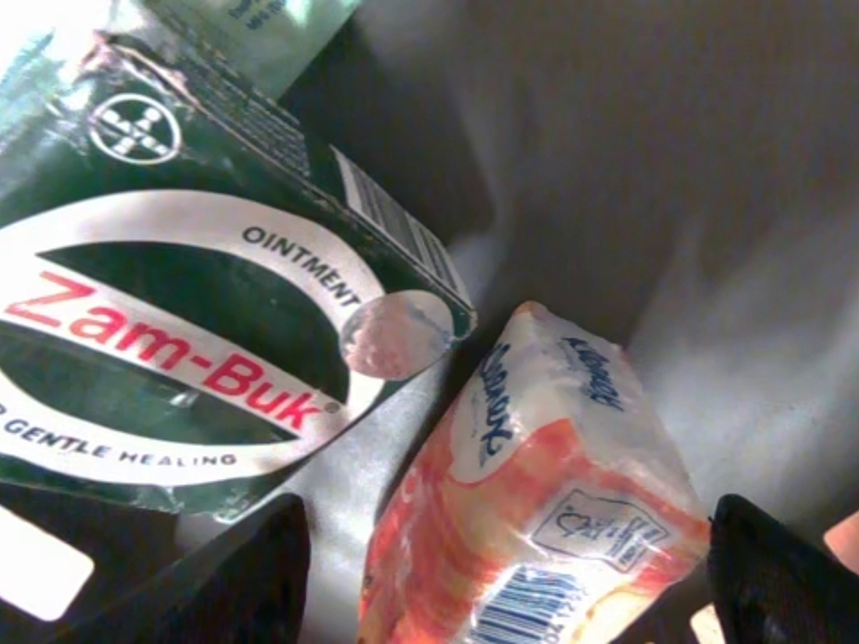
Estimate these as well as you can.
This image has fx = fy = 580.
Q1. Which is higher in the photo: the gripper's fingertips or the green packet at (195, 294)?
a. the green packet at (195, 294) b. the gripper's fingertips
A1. a.

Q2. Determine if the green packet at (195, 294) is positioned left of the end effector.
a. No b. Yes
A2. b.

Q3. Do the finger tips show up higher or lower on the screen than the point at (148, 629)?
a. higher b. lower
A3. a.

